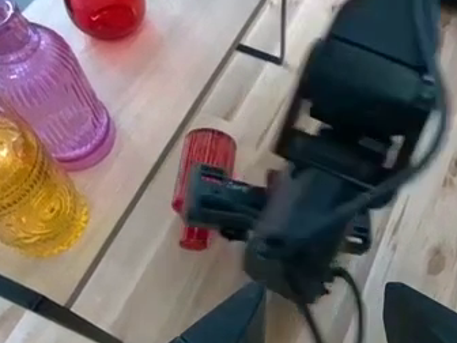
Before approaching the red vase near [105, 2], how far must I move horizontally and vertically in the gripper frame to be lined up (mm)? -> 170 left, then 108 up
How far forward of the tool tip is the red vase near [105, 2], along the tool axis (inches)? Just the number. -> 12.6
